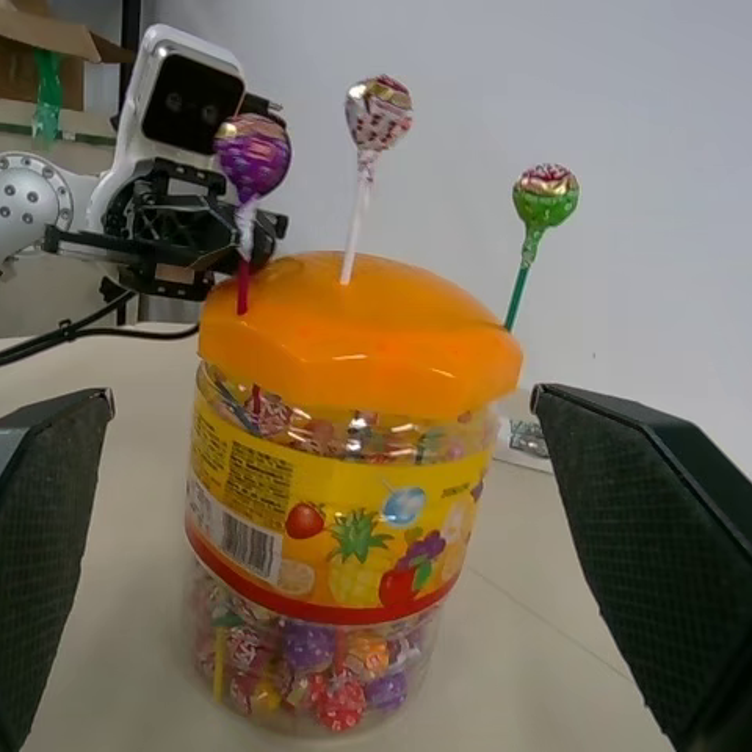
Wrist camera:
How wide should I open the fingers to get around the purple lollipop at column 309, row 646? Answer: About 0.9in.
Can you tell how far the pink lollipop at column 253, row 148 is from the camera? Answer: About 8.8in.
